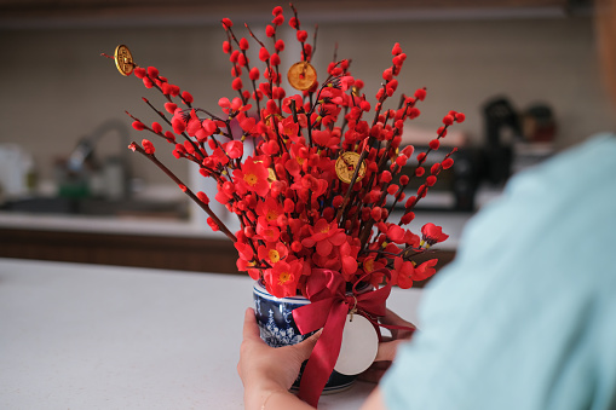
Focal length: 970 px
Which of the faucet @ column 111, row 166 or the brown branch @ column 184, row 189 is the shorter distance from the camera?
The brown branch

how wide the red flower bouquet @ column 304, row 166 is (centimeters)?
38 cm

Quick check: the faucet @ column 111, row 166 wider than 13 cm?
Yes

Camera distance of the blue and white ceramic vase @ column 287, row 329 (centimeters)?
98 cm

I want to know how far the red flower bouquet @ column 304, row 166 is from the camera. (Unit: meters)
0.94 m

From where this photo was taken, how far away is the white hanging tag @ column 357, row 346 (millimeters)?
975 mm

